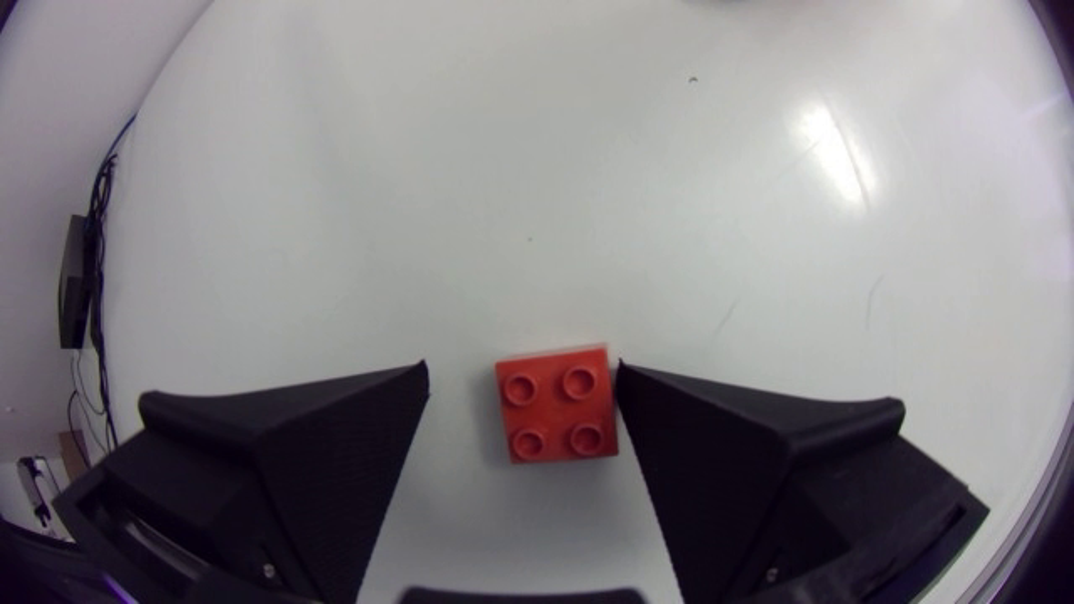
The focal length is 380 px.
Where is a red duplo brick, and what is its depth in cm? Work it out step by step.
Pixel: (557, 405)
Opposite edges: (502, 414), (614, 399)
Span in pixels = √((614 − 502)² + (414 − 399)²) = 113 px
Real span ≈ 3.1 cm
Distance from the camera = focal length × real span / span in pixels = 380 × 3.1 / 113 = 10.4 cm
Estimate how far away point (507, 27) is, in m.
0.136
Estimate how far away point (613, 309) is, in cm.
11.7
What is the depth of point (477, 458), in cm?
12.3
